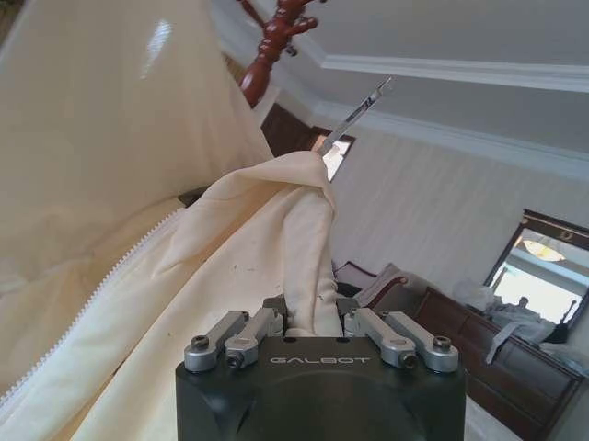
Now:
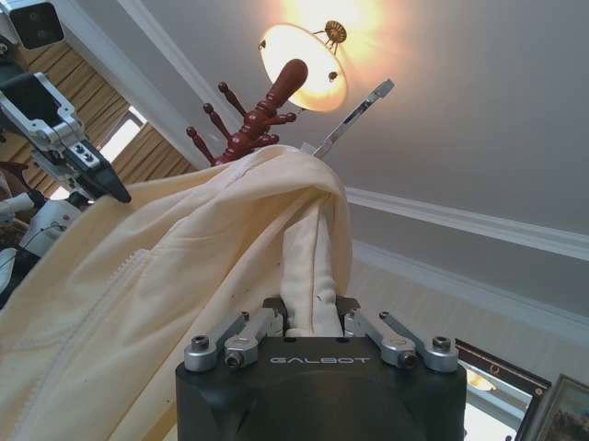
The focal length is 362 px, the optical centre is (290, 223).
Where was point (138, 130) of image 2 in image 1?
[173, 29]
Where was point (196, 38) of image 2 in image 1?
out of view
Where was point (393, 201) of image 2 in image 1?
[456, 67]
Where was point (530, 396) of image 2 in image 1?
out of view
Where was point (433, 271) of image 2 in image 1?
[501, 142]
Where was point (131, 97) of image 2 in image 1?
out of view
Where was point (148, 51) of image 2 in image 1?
out of view
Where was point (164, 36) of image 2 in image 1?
out of view
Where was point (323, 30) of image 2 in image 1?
out of view
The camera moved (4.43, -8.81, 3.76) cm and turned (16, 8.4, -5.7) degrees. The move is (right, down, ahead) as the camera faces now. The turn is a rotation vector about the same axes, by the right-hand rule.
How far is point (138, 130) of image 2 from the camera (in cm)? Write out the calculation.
Same point in image 1: (173, 29)
Lens distortion: small
Without the rotation = (173, 29) rotated by (-16, -8.4, 5.7) degrees = (142, 126)
Disparity in x = 142 - 138 = 4 px, too small to triangulate
Depth by eye ≈ 495.4 cm
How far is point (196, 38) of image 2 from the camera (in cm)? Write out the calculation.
Same point in image 1: out of view, so can't triangulate
Depth by eye ≈ 301.2 cm
